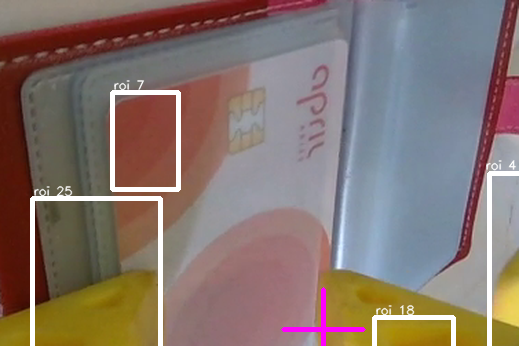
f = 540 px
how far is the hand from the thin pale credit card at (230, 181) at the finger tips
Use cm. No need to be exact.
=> 2
